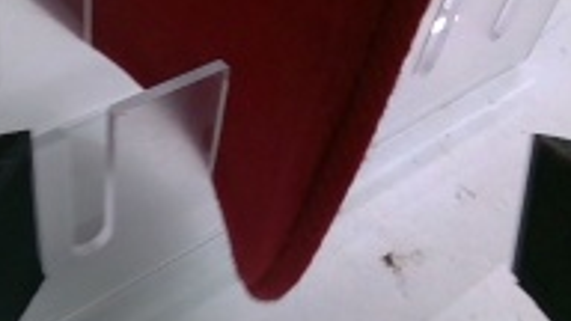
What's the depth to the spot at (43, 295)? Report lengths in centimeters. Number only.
15.5

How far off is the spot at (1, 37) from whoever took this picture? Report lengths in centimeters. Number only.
16.8

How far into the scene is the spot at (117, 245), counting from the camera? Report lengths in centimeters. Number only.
16.0

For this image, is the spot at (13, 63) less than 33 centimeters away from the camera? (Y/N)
Y

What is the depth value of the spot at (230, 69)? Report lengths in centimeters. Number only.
14.2

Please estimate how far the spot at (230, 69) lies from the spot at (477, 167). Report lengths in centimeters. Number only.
11.6

